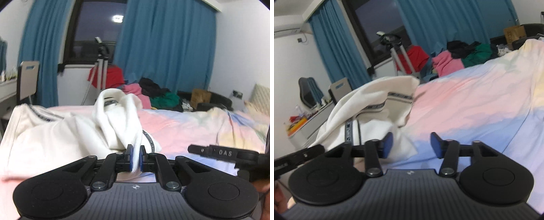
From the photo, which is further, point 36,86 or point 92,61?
point 92,61

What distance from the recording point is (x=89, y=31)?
1562mm

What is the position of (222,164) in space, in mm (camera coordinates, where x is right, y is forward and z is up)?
(301, 326, -154)

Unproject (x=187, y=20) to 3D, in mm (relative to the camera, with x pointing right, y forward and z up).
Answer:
(873, 1410, 1526)

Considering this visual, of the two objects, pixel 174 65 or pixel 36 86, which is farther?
pixel 174 65

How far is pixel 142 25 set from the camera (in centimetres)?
144.2

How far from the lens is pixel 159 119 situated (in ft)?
1.981

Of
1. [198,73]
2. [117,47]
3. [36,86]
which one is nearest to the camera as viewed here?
[36,86]

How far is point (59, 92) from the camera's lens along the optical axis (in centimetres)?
173.6

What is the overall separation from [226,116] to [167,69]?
127.7 cm

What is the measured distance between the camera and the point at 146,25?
1.443 metres

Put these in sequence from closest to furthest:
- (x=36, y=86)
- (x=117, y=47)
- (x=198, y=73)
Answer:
1. (x=36, y=86)
2. (x=117, y=47)
3. (x=198, y=73)

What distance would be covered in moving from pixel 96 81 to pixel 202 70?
5.649ft

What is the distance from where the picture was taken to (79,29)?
5.001ft

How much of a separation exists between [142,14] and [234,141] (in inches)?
72.20

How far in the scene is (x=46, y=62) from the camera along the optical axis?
1.427 m

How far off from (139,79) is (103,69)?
2.043 ft

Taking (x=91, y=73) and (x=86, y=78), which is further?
(x=86, y=78)

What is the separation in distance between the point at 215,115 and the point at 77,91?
1782 millimetres

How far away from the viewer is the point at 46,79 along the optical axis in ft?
4.977

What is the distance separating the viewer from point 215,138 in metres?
0.493

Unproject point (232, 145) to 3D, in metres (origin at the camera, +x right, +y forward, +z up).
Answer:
(0.461, 0.444, -0.124)

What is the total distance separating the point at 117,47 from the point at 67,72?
2.725 ft
